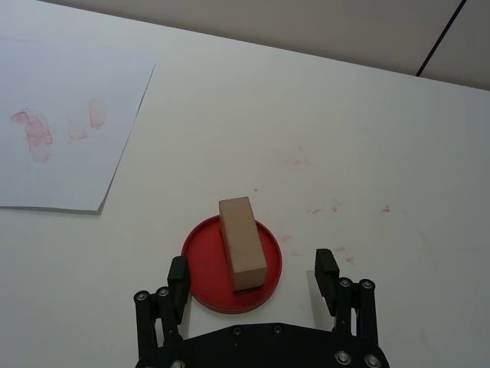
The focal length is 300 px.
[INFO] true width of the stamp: 2.0 cm
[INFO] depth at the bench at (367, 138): 28.7 cm
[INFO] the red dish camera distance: 19.2 cm
